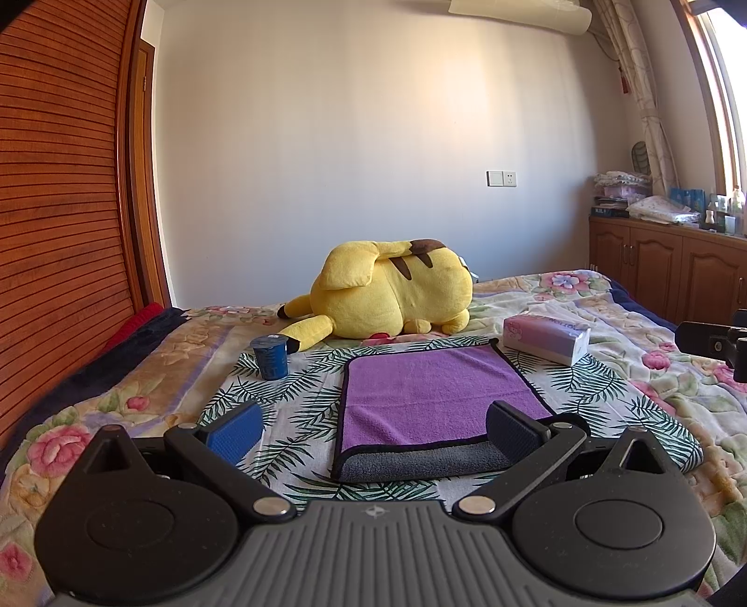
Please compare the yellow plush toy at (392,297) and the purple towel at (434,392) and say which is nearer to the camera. That's the purple towel.
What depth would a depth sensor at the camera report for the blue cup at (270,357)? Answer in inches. It's about 22.0 inches away.
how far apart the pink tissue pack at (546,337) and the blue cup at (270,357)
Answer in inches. I'd say 18.7 inches.
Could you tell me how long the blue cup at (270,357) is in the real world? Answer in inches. 3.1 inches or so.
